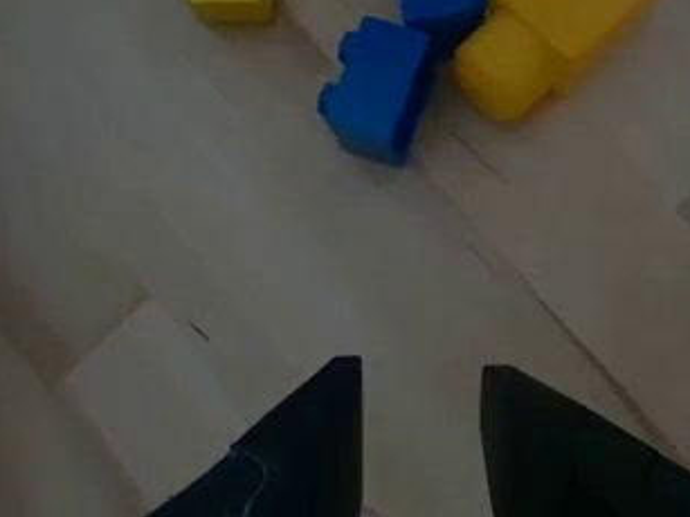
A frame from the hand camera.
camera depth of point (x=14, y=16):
25.6 cm
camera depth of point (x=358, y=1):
23.4 cm
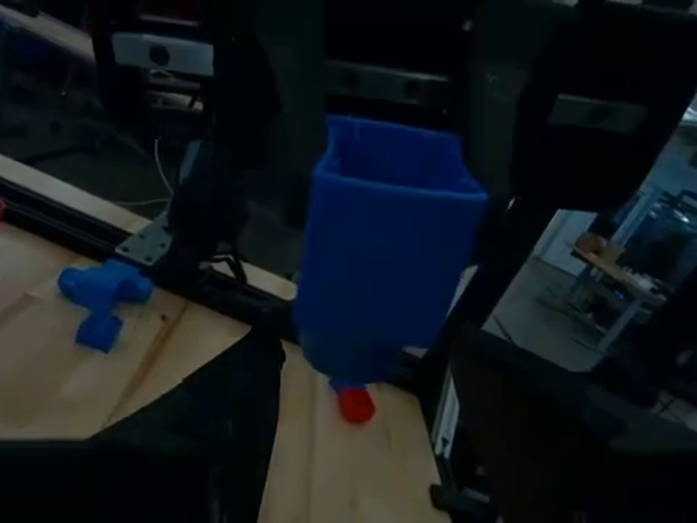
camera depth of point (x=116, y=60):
14.7 cm
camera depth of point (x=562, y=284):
517.6 cm
